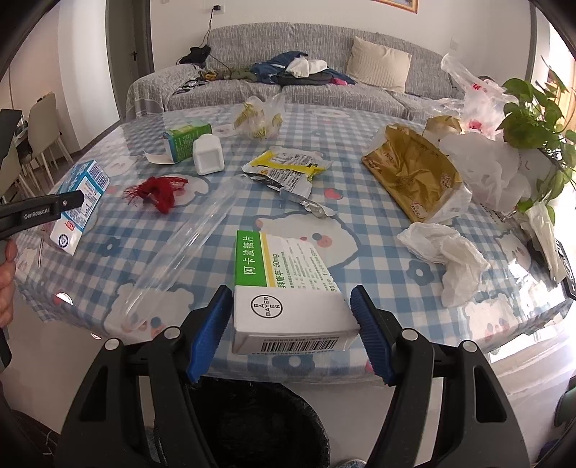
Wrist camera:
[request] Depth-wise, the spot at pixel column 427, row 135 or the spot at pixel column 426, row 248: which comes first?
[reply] The spot at pixel column 426, row 248
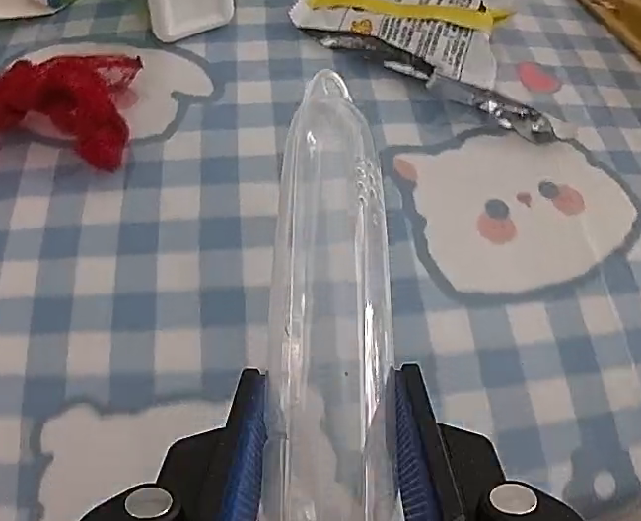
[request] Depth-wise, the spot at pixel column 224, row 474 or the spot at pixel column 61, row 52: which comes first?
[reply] The spot at pixel column 224, row 474
